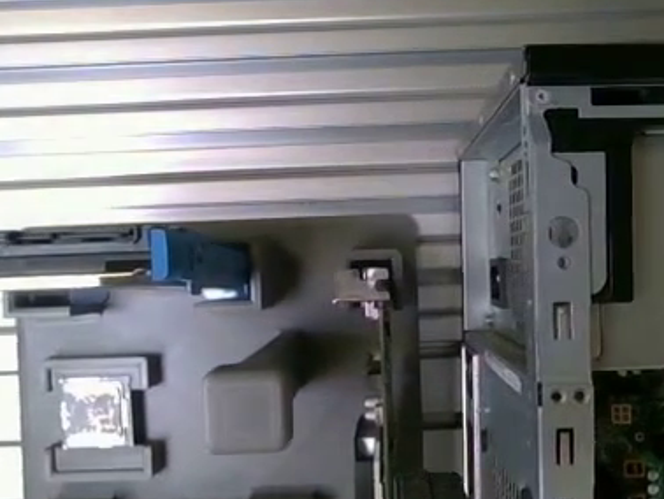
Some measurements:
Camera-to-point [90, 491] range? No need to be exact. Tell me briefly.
Point [90, 491] sits about 15 inches away.
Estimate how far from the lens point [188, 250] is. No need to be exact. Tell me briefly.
I'd estimate 9 inches.
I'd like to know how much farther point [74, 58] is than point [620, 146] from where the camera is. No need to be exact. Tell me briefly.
by 7 inches
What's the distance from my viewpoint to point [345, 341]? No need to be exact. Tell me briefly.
I'd estimate 15 inches.
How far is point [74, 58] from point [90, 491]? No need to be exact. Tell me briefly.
Estimated: 9 inches.
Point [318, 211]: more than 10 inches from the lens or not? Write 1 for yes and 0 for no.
1
